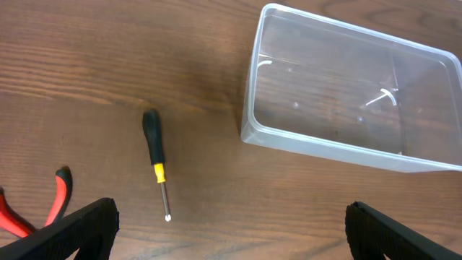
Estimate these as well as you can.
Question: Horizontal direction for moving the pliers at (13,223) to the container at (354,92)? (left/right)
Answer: right

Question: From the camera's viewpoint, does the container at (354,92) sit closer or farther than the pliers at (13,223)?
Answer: farther

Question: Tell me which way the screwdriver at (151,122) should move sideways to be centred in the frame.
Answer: right

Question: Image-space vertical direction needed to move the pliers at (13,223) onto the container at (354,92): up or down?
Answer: up

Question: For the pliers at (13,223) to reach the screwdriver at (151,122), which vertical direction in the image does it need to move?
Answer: up

